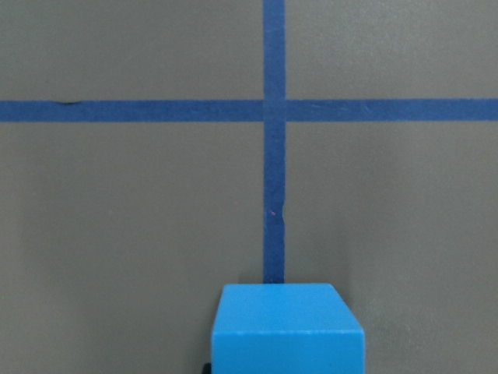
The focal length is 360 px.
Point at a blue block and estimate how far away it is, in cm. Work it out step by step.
Pixel: (274, 329)
Endpoints: (213, 328), (362, 328)
Span in pixels = 362 − 213 = 149 px
Physical span ≈ 4.8 cm
Distance from the camera = focal length × physical span / span in pixels = 360 × 4.8 / 149 = 11.6 cm
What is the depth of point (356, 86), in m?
0.17
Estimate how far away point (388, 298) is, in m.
0.17
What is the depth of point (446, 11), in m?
0.16
